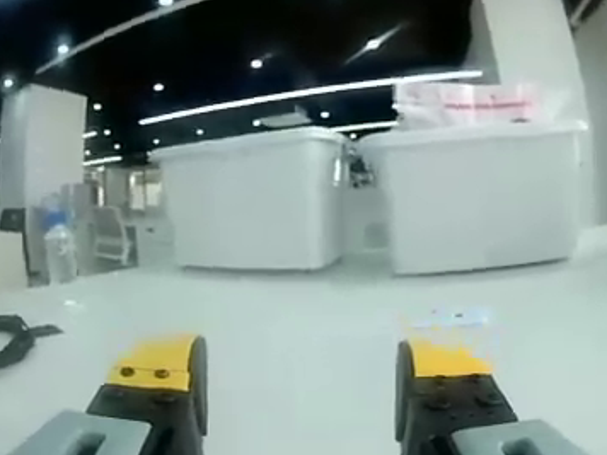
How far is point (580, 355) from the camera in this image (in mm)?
220

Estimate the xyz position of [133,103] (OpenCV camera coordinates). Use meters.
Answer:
(-2.577, -1.783, 4.771)

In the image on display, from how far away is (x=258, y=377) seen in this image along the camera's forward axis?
0.947 ft

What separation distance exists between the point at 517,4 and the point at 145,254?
146.00 inches

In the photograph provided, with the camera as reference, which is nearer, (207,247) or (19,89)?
(207,247)

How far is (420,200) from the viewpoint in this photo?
56.6cm

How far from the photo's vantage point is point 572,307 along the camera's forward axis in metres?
0.323

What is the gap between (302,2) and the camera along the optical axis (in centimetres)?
303.1

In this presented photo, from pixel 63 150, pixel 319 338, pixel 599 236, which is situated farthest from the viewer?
pixel 63 150

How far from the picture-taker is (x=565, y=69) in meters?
1.977

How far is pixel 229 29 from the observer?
3.502m

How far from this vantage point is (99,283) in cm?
63.6

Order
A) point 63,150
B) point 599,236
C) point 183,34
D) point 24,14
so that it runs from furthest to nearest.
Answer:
point 63,150 → point 183,34 → point 24,14 → point 599,236

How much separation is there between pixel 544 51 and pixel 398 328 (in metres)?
2.729

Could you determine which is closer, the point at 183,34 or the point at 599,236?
the point at 599,236

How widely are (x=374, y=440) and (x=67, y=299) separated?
1.744 ft

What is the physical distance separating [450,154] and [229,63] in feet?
14.204

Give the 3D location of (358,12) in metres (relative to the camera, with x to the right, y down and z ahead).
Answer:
(0.567, -2.168, 3.178)

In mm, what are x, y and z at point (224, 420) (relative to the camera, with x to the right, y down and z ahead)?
(-54, 135, 220)

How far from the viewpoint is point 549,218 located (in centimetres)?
50.6

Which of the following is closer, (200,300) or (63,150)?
(200,300)

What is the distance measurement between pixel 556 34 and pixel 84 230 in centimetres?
471.9

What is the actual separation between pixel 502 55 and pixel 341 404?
9.002 ft
